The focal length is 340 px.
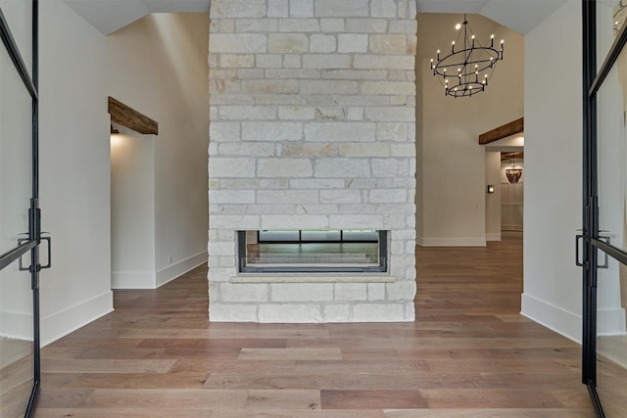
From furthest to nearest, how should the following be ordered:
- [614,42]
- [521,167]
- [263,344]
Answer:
[521,167] > [263,344] > [614,42]

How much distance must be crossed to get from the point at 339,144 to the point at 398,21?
1.21 meters

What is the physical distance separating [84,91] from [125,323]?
7.06 ft

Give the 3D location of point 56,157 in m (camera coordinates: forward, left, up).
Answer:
(2.78, 2.10, 0.42)

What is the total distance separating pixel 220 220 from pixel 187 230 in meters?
2.65

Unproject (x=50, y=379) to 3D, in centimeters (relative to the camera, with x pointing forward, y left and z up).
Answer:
(209, 162, -105)

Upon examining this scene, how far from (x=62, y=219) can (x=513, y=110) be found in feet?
30.0

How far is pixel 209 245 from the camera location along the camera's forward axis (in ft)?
10.2

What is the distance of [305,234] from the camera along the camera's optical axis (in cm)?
313

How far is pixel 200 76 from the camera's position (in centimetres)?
604

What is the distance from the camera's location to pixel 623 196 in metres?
1.57

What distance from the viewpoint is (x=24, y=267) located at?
183 cm

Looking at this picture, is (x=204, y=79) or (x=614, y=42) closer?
(x=614, y=42)

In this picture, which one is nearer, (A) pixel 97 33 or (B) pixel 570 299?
(B) pixel 570 299

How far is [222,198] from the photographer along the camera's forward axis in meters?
3.04

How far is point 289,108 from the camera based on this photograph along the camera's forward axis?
119 inches

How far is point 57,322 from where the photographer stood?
277 centimetres

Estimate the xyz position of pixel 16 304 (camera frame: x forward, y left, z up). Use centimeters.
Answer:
(171, 149, -48)

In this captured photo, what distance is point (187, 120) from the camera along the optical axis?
5484 millimetres

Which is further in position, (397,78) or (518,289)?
(518,289)

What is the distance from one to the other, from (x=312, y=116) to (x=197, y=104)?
3.63 m

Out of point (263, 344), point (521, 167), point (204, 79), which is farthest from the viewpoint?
point (521, 167)

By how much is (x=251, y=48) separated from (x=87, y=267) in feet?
8.26
